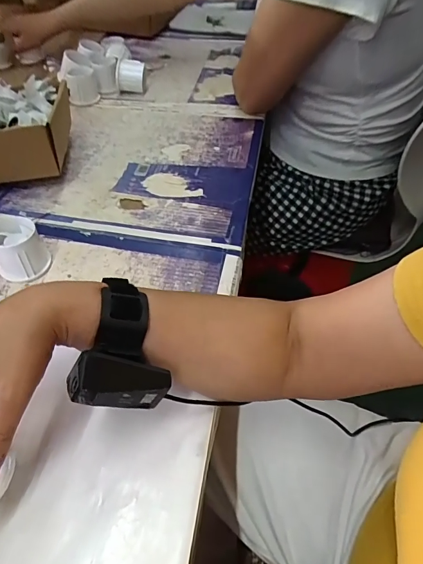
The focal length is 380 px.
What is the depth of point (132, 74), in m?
0.708
